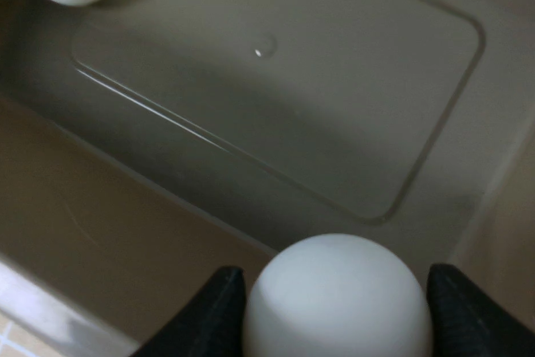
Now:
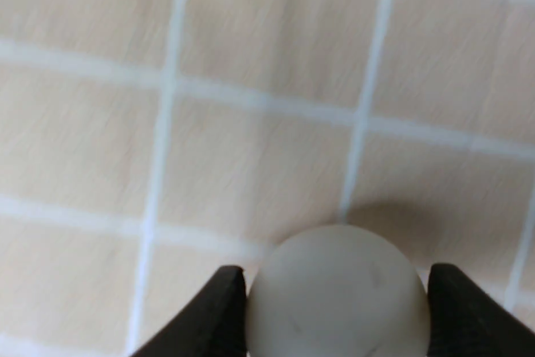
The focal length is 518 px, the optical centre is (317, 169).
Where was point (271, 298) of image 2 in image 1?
moved
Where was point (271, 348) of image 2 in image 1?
moved
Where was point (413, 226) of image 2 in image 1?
out of view
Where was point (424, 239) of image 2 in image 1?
out of view
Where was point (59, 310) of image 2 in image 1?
out of view
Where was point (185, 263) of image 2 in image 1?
out of view
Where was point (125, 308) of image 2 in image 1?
out of view
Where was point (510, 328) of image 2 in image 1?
on the gripper
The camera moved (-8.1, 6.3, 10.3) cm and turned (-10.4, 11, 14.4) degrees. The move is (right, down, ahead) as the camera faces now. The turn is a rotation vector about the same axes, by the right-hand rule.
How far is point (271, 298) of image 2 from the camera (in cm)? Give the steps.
Match in image 1: it moved, so can't triangulate
Depth by eye: about 10.2 cm
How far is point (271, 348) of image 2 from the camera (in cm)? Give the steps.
Match in image 1: it moved, so can't triangulate
Depth by eye: about 9.8 cm
